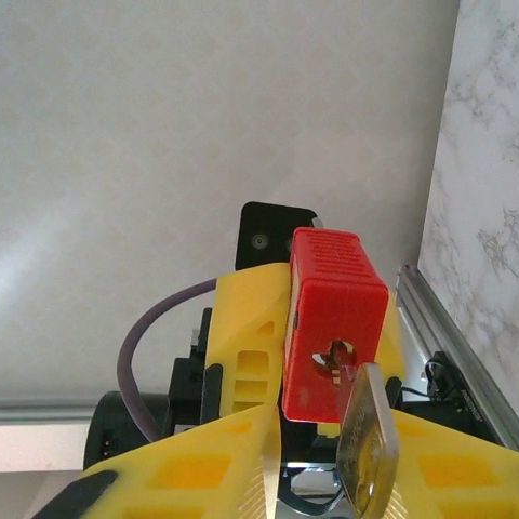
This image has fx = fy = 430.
[request] If the photo were a map with north at the top, would the silver metal key at pixel x=368, y=438 be south of the red rectangular padlock?
[reply] yes
[request] Stitching this image onto the right end of a panorama, would the silver metal key at pixel x=368, y=438 sit nearer the stitch line than the far edge?
[reply] no
